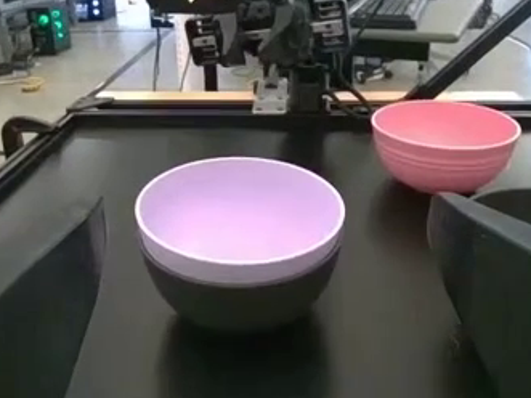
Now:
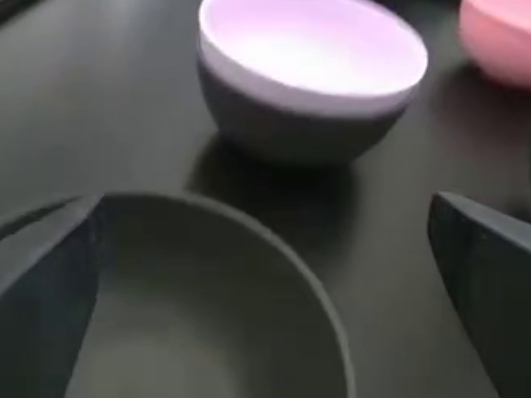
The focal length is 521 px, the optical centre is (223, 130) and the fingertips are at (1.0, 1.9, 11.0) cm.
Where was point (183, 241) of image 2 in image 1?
out of view
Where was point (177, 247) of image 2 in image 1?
out of view
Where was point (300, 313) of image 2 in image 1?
out of view
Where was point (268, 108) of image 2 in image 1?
[216, 288]
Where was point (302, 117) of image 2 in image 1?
[250, 288]
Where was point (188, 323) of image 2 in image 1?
out of view
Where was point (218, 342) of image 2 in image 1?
out of view
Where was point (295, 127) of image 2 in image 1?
[247, 298]
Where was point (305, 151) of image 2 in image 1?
[260, 317]
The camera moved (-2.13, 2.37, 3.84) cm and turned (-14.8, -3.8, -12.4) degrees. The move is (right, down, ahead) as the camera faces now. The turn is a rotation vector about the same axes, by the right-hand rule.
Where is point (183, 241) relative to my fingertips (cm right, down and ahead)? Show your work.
In image 1: out of view, so can't triangulate
Depth by eye ≈ 24.5 cm
Right of the camera = (x − centre x) × depth ÷ focal length = (183 − 223) × 24.5 ÷ 521 = -1.9 cm
Down from the camera = (y − centre y) × depth ÷ focal length = (241 − 130) × 24.5 ÷ 521 = 5.2 cm
Offset = (right, down, depth) − fingertips = (-1.9, 5.2, 24.5) − (1.0, 1.9, 11.0) = (-2.9, 3.3, 13.5) cm
Is that point where the fingertips would close? no
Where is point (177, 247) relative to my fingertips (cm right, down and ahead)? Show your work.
In image 1: out of view, so can't triangulate
Depth by eye ≈ 24.8 cm
Right of the camera = (x − centre x) × depth ÷ focal length = (177 − 223) × 24.8 ÷ 521 = -2.2 cm
Down from the camera = (y − centre y) × depth ÷ focal length = (247 − 130) × 24.8 ÷ 521 = 5.6 cm
Offset = (right, down, depth) − fingertips = (-2.2, 5.6, 24.8) − (1.0, 1.9, 11.0) = (-3.2, 3.7, 13.8) cm
Is that point where the fingertips would close? no
